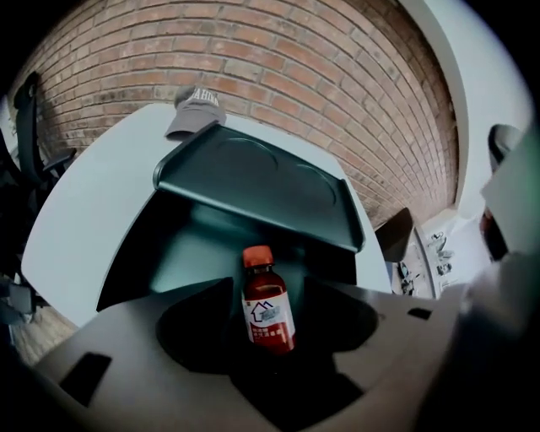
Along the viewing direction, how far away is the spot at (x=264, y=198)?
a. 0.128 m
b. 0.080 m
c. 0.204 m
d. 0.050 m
a. 0.128 m
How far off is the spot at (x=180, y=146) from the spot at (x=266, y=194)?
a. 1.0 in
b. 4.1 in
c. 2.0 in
b. 4.1 in
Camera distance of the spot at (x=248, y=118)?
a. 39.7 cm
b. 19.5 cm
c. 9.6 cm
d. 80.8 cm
a. 39.7 cm
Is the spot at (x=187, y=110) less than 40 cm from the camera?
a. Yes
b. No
a. Yes
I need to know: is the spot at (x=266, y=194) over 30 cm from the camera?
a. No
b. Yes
a. No
